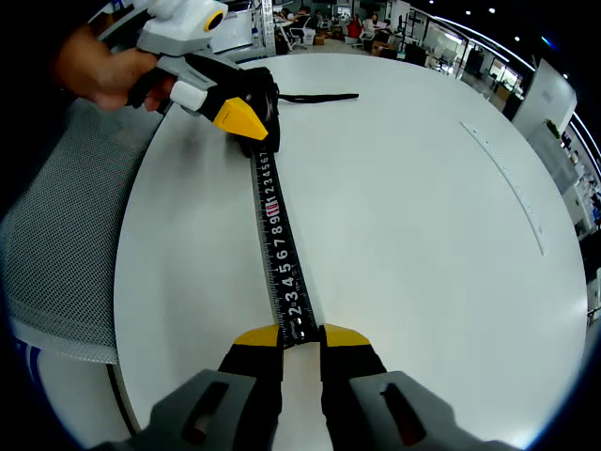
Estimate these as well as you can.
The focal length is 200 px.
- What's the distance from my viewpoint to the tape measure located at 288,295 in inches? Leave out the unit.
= 4.7
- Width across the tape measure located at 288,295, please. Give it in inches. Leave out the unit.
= 0.9
